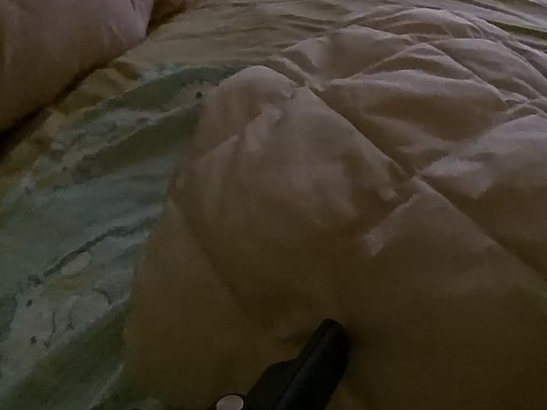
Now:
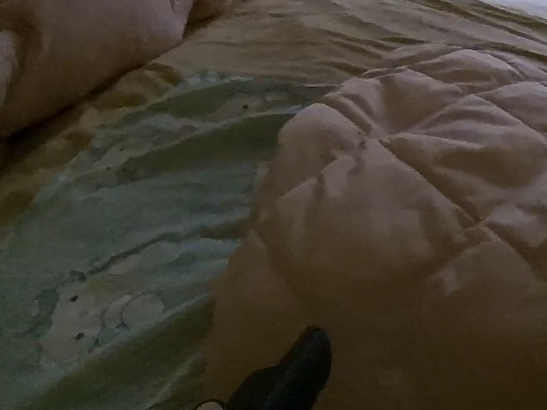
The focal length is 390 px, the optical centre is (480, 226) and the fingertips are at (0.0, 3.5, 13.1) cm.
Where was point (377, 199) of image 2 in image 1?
[299, 151]
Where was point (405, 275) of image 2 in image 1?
[327, 233]
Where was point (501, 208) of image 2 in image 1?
[441, 160]
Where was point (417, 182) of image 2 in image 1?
[346, 131]
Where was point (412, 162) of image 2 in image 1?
[343, 109]
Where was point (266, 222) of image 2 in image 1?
[184, 187]
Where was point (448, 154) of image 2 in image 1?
[384, 100]
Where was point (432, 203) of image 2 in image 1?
[361, 154]
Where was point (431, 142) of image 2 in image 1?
[366, 87]
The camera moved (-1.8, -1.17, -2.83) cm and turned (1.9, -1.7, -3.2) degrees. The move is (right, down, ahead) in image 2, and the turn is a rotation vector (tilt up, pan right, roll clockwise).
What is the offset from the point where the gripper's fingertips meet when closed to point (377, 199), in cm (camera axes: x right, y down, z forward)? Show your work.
Same point in image 1: (299, 151)
Lens distortion: too large to triangulate
Depth by eye: about 15.0 cm
Right of the camera: about -4.1 cm
Down from the camera: about -1.1 cm
From the fingertips = (right, down, depth) - fingertips = (-4.1, -1.1, 15.0) - (0.0, 3.5, 13.1) = (-4.1, -4.6, 1.9) cm
Between the fingers? no
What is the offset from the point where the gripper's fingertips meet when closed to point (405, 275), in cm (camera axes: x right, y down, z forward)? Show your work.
Same point in image 1: (327, 233)
Lens distortion: too large to triangulate
Depth by eye: about 13.4 cm
Right of the camera = (x - centre x) * depth / focal length = (405 - 480) * 13.4 / 390 = -2.6 cm
Down from the camera = (y - centre y) * depth / focal length = (275 - 226) * 13.4 / 390 = 1.7 cm
From the fingertips = (right, down, depth) - fingertips = (-2.6, 1.7, 13.4) - (0.0, 3.5, 13.1) = (-2.6, -1.8, 0.3) cm
Between the fingers? maybe
